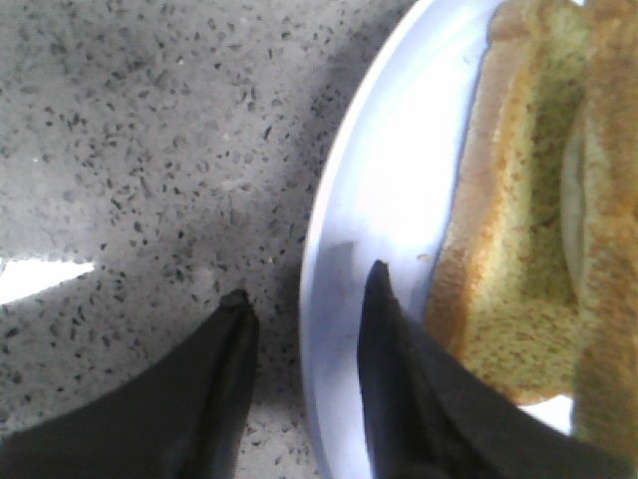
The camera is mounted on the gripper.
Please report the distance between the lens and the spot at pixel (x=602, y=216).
~108 millimeters

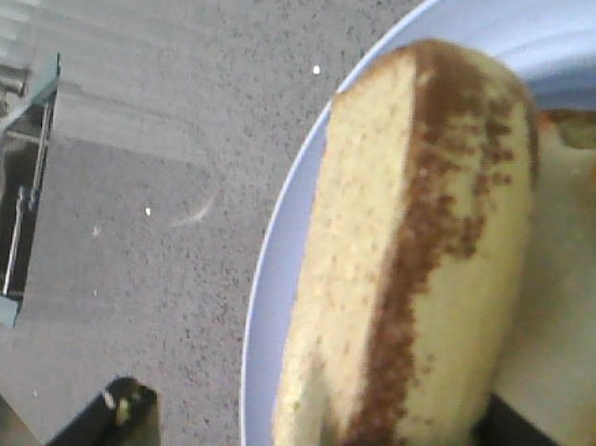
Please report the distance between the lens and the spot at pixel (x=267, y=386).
~263 millimeters

